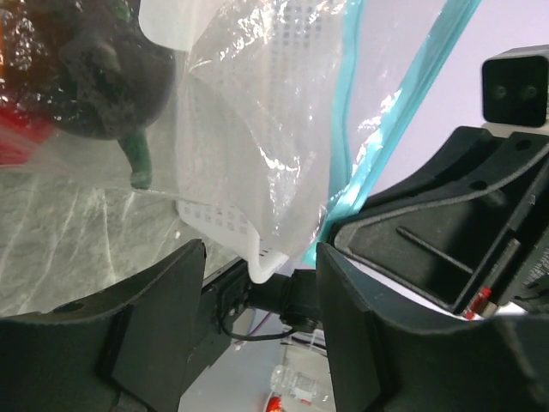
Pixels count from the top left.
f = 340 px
1. What's the depth of the point at (x=298, y=215) in this frame?
a) 10.7 centimetres
b) 15.2 centimetres
b
2. i need the depth for the point at (x=292, y=178)
a) 41.6 centimetres
b) 69.9 centimetres
c) 14.7 centimetres
d) 24.7 centimetres
c
3. Does the point at (x=358, y=306) lie beyond 10 centimetres of the camera?
a) Yes
b) No
b
4. Can you tell how far the point at (x=253, y=369) is from the camera?
a) 67.8 centimetres
b) 27.6 centimetres
c) 43.3 centimetres
d) 106.2 centimetres
a
5. depth of the point at (x=343, y=335)
a) 18.1 centimetres
b) 36.0 centimetres
c) 9.1 centimetres
c
6. Check: the point at (x=139, y=396) nearer than 5 centimetres to camera?
a) Yes
b) No
b
